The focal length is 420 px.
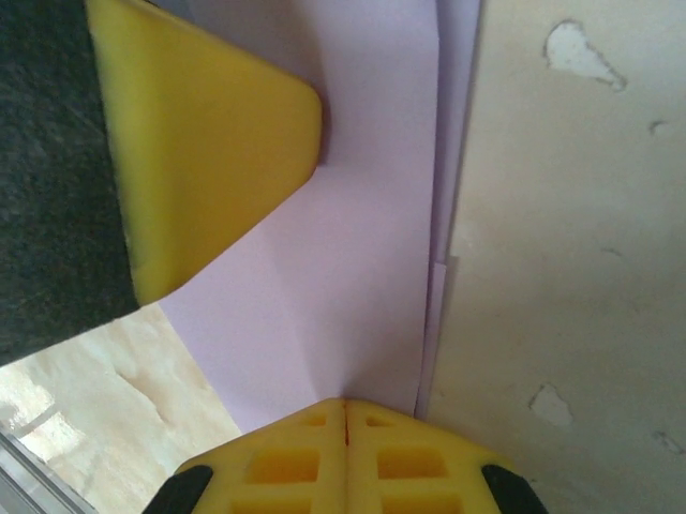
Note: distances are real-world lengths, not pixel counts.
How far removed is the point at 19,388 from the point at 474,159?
21.1 centimetres

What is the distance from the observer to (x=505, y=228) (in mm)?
66

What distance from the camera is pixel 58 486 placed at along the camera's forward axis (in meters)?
0.191

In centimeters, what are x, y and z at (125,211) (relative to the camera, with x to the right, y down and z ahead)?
(-2.5, -0.6, 4.8)

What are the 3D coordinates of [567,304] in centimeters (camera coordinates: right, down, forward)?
(3.5, 0.7, 6.5)

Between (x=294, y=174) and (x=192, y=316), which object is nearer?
(x=294, y=174)

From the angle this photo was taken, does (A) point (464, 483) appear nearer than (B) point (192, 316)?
Yes

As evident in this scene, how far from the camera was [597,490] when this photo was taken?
70 mm

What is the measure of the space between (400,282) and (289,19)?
51 millimetres

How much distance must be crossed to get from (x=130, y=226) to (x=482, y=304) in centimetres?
5.5

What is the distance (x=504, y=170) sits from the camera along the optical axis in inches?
2.53

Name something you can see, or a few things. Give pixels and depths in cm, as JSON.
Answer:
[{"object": "paper", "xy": [353, 236], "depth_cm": 8.0}]

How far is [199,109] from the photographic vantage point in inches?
1.87

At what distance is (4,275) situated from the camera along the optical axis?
4.5 centimetres

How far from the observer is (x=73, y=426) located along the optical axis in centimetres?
16.5

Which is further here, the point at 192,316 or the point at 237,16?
the point at 192,316

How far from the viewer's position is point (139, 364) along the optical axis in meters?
0.129
